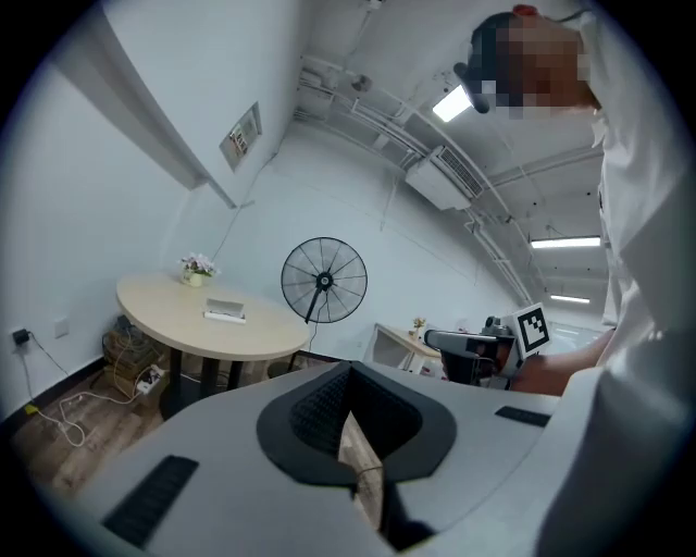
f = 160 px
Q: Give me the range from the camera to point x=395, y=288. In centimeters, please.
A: 247.1cm
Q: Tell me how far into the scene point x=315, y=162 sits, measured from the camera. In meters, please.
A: 1.949m
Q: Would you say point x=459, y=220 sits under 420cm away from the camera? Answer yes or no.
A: Yes
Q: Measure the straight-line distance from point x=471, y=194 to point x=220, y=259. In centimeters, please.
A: 352.5cm
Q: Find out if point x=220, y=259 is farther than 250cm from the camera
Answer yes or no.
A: No
